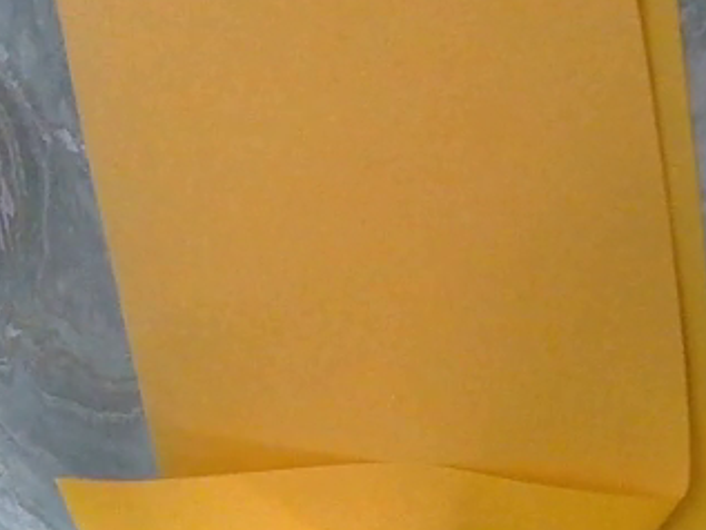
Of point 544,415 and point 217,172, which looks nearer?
point 544,415

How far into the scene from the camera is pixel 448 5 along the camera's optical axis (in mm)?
82

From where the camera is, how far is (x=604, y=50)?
0.225 feet

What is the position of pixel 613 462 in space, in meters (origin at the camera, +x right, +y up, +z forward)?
(0.023, -0.017, 0.074)

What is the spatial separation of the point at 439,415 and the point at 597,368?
22 millimetres

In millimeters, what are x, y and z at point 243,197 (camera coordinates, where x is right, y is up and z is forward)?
(-14, 9, 116)

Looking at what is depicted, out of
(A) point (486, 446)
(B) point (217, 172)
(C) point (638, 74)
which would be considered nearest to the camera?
(C) point (638, 74)

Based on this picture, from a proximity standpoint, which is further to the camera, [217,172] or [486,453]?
[217,172]

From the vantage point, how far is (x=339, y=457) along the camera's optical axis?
10.8 cm

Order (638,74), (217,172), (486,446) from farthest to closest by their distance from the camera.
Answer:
(217,172) > (486,446) > (638,74)

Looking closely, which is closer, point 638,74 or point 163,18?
point 638,74

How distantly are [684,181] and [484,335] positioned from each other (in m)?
0.03

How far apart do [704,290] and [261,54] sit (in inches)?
2.49

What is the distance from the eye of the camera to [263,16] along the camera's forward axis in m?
0.11

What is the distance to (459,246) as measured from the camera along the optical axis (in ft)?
0.28

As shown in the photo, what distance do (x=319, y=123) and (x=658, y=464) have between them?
0.174 ft

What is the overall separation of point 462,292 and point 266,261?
35 mm

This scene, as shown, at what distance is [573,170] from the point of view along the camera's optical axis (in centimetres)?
7.3

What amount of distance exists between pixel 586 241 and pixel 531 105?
0.51 inches

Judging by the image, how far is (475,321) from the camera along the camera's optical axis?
0.279 feet

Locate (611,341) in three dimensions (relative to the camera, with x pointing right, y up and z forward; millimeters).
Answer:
(22, -7, 73)

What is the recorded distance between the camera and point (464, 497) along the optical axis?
90 mm

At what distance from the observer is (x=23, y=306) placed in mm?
197
